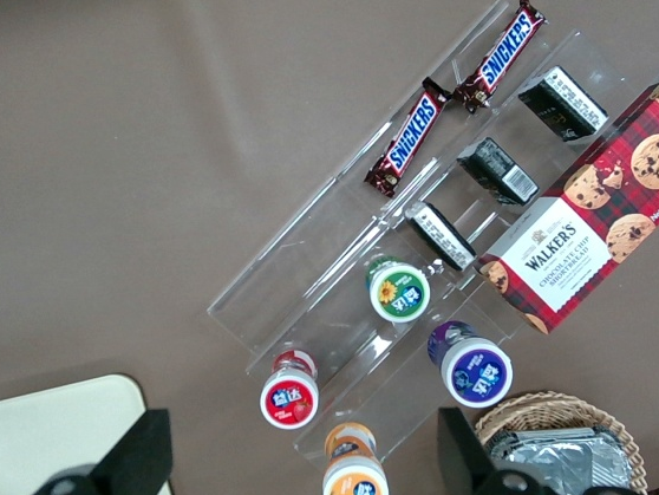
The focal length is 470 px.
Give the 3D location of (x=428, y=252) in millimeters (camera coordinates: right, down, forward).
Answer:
(115, 6, 544)

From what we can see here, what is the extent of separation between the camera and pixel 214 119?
22.00 inches

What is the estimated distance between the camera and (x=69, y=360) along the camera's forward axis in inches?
22.90

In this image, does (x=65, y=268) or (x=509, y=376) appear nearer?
(x=509, y=376)

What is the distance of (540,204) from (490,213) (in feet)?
0.505

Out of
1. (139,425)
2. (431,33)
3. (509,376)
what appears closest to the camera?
(139,425)

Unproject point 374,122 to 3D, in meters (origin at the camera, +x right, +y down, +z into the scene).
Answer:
(0.054, -0.150, 0.560)

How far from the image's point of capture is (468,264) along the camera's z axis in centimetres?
42.6

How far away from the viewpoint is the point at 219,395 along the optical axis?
0.584 metres

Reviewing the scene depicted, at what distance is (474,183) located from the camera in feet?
1.822

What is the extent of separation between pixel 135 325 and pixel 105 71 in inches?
11.82

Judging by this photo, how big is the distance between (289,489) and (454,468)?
54.5 centimetres

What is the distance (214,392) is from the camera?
58.4 cm

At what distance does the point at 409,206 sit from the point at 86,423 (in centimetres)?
47.5

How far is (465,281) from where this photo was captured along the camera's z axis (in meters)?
0.483

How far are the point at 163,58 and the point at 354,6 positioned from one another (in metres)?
0.230

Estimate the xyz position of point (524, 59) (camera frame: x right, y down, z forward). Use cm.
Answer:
(22.5, -21.6, 53.9)

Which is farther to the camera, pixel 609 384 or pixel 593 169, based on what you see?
pixel 609 384

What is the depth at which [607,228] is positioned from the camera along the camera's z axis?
37.9 centimetres

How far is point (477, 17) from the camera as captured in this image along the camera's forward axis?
0.548 metres

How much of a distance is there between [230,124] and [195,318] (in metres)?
0.238

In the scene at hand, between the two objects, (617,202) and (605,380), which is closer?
(617,202)

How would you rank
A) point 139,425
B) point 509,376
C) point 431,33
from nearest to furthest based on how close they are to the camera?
point 139,425, point 509,376, point 431,33
